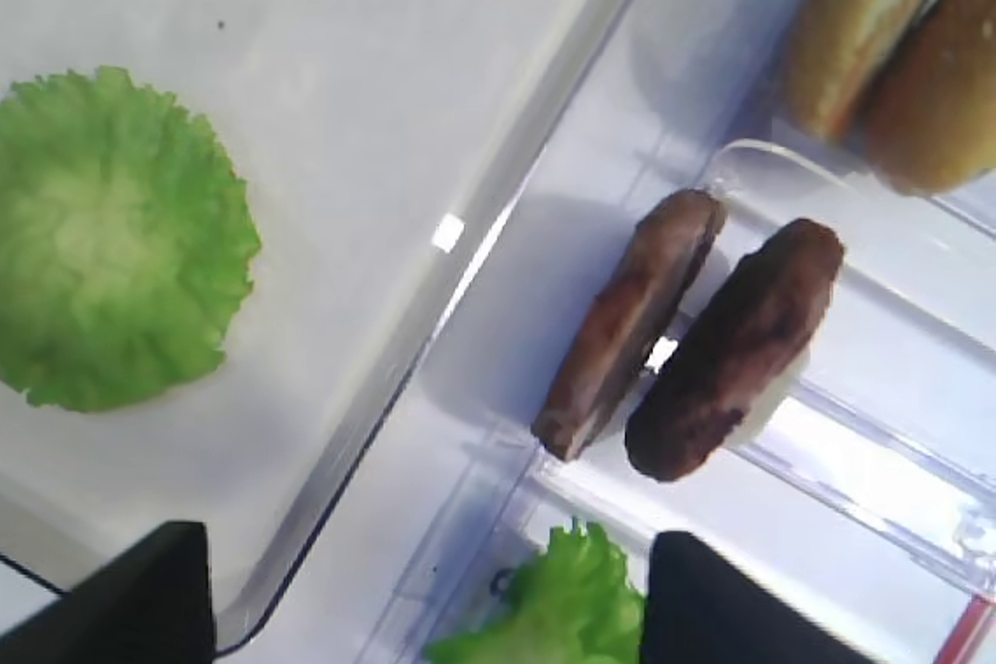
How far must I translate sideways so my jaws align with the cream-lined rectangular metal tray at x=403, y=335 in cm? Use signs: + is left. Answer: 1.2
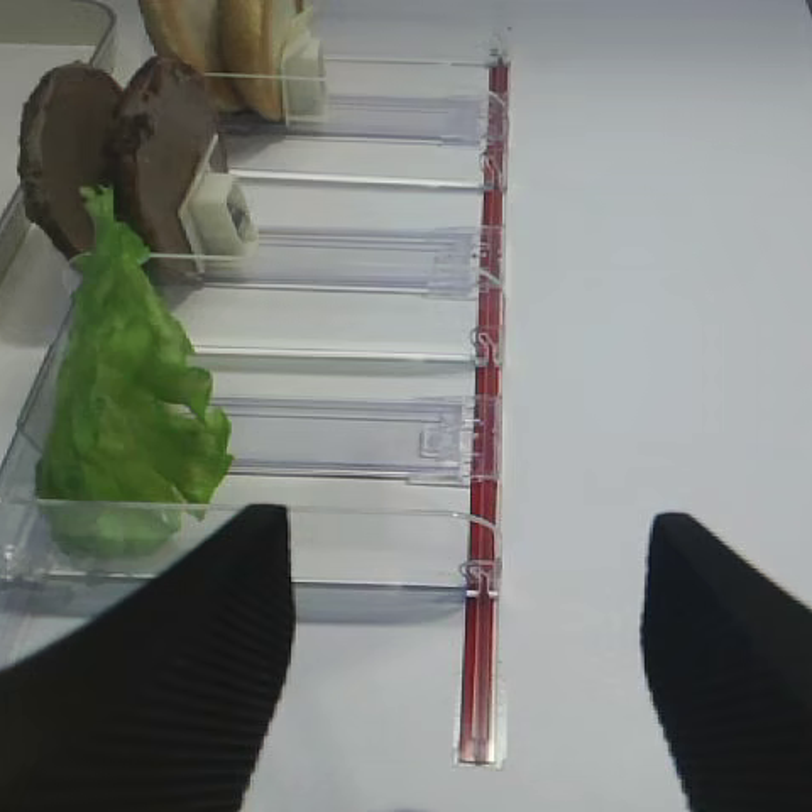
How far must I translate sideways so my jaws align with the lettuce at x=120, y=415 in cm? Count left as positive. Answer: 11.8
